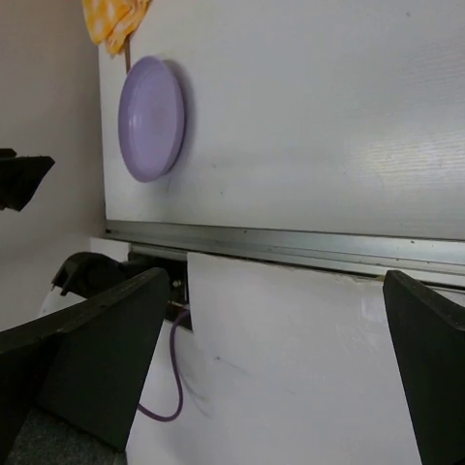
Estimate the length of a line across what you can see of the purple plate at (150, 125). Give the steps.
Real size: about 19.7 cm
Edges: (151, 56), (151, 180)
Apparent size = 180 - 56 = 124 px
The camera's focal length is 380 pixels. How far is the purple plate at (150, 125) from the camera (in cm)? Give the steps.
Distance = focal length * real size / apparent size = 380 * 19.7 / 124 = 60.4 cm
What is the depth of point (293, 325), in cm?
44.1
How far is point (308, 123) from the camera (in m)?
0.406
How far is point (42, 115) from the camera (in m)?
0.768
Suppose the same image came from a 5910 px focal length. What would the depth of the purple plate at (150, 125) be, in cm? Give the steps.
Distance = focal length * real size / apparent size = 5910 * 19.7 / 124 = 938.9 cm
